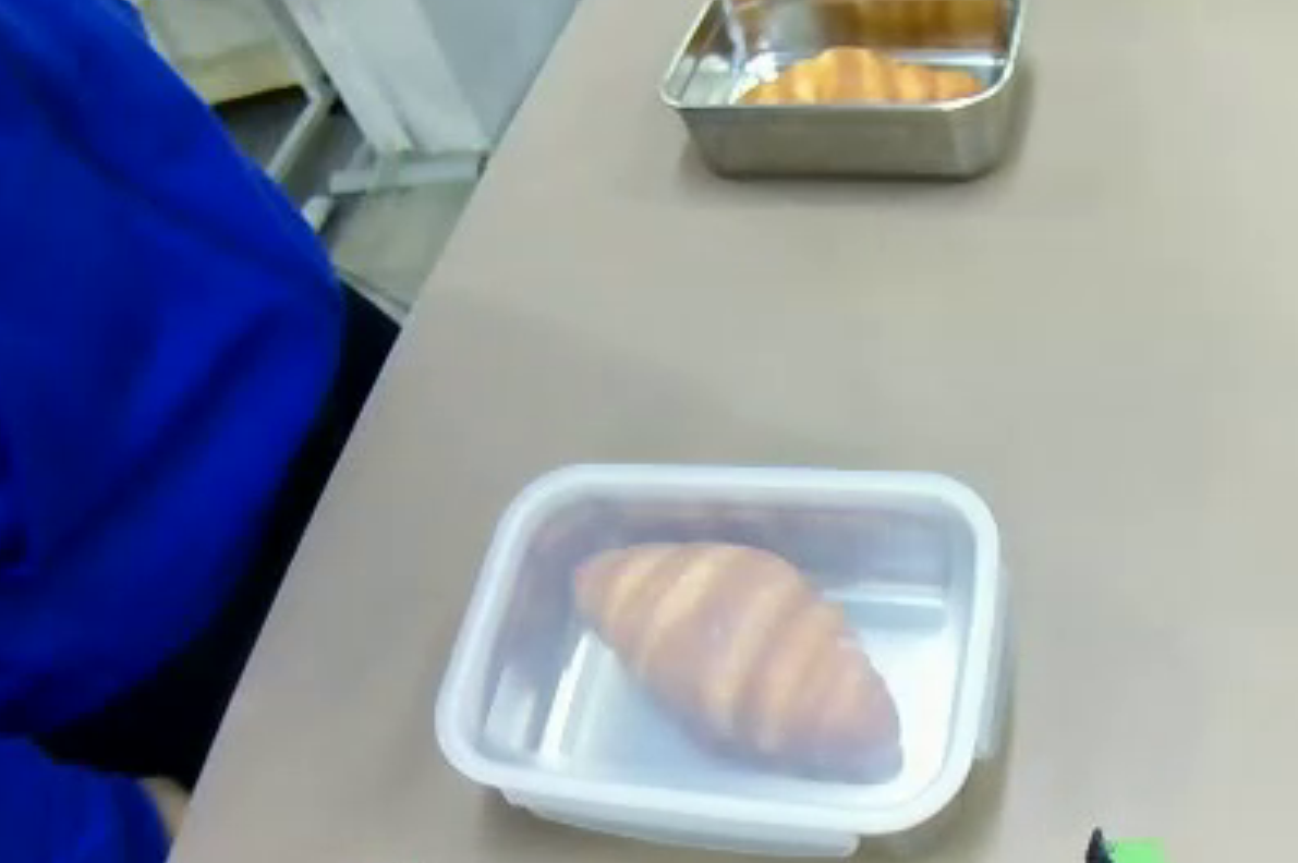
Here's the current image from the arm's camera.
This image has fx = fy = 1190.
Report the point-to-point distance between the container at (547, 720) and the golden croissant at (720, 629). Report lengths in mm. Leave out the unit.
87

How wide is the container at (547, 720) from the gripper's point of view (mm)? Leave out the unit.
136

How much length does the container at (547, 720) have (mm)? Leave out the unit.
195

